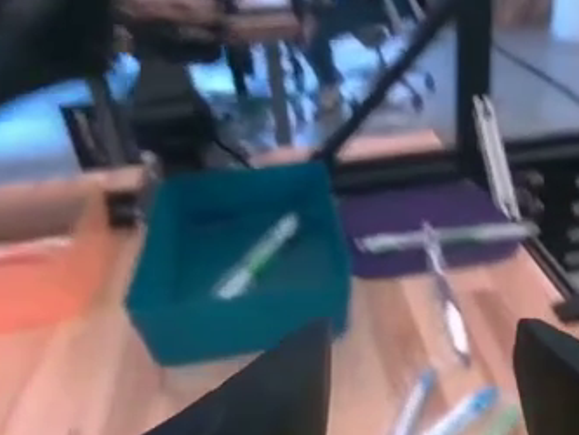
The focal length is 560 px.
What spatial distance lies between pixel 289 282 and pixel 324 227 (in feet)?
0.319

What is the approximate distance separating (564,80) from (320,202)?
3381mm

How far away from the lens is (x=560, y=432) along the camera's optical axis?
0.259 feet

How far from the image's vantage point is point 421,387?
0.423m

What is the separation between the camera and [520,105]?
10.423ft

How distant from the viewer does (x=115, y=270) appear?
644mm

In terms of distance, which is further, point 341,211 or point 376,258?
point 341,211

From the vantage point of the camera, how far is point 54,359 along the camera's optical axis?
0.526 metres

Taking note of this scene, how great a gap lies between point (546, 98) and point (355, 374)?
3.282 meters

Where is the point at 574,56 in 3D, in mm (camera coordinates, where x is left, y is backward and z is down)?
(-2057, -3851, -1172)

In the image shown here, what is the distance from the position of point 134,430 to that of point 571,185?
61.2 centimetres

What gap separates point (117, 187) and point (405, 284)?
411 millimetres

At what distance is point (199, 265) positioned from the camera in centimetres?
62.7

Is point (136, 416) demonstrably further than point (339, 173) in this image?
No

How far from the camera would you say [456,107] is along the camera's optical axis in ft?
2.238

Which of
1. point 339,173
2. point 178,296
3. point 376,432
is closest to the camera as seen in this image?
point 376,432

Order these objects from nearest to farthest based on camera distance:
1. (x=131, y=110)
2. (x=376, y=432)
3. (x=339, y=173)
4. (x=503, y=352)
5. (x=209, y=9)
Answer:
(x=209, y=9) < (x=376, y=432) < (x=503, y=352) < (x=131, y=110) < (x=339, y=173)

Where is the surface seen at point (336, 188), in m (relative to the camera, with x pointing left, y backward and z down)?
(-0.062, -0.720, -0.036)

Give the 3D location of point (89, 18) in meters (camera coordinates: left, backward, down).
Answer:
(0.079, -0.246, -0.080)

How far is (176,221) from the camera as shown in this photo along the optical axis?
2.224ft

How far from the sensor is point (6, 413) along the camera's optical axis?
476 millimetres

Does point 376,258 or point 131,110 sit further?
point 131,110

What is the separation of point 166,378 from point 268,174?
274mm
